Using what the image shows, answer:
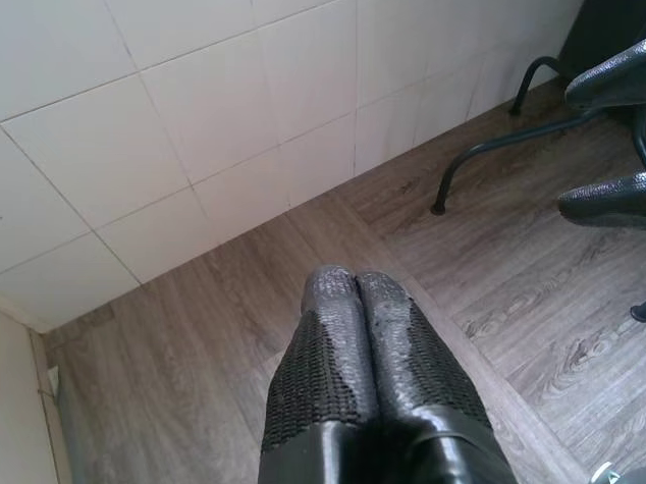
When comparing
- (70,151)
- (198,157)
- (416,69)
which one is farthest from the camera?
(416,69)

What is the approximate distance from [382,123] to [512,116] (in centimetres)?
45.2

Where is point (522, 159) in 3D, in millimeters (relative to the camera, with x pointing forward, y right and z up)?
(1069, 518, 215)

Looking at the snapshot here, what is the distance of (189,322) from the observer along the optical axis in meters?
0.861

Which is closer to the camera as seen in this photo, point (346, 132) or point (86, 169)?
point (86, 169)

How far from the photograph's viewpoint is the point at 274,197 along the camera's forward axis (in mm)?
951

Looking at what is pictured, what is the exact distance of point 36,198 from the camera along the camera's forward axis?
64.9 centimetres

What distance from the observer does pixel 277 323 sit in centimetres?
84.8

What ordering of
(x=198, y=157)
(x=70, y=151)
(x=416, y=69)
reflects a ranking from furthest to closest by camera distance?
(x=416, y=69) → (x=198, y=157) → (x=70, y=151)

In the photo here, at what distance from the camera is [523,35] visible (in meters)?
1.025

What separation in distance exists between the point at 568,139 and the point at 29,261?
127.3 cm

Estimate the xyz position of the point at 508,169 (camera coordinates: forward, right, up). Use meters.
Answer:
(1.051, 0.475, 0.185)

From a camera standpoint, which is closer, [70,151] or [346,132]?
[70,151]

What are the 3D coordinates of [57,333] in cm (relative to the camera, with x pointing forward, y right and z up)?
(86.6, -55.5, -19.2)

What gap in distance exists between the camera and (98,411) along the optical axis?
77.6 cm

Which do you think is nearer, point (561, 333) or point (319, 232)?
point (561, 333)

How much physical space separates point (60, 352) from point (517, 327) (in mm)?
920

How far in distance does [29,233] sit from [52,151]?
0.536 feet

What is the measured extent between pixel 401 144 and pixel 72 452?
972 mm

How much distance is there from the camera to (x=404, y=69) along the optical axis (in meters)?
0.886

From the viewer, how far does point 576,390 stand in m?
0.733

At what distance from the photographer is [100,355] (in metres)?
0.834

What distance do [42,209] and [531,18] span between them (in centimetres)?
112.4
